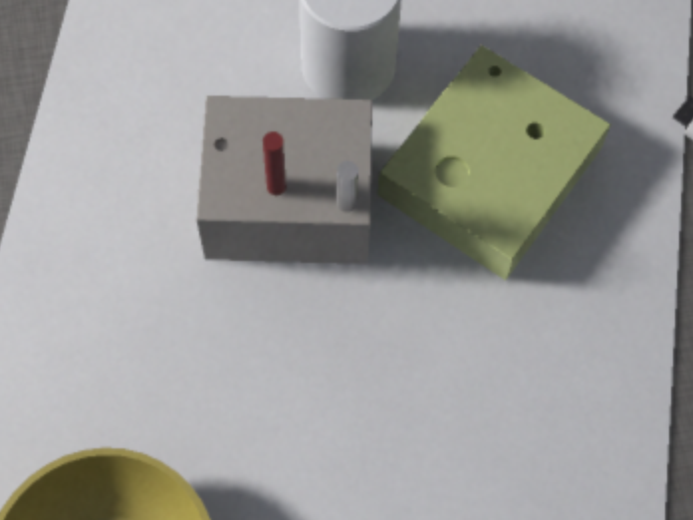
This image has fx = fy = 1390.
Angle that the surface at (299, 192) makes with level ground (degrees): 0 deg
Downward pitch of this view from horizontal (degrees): 69 deg
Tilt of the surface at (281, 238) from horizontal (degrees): 90 deg
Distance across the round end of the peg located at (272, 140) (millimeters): 8 mm
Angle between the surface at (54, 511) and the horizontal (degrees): 50 deg
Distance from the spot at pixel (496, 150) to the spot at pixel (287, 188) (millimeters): 100 mm
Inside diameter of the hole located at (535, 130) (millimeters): 9 mm
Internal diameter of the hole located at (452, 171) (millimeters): 15 mm
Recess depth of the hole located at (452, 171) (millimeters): 3 mm
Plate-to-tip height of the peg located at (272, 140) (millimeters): 44 mm
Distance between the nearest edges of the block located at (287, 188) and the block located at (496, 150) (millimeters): 4 mm
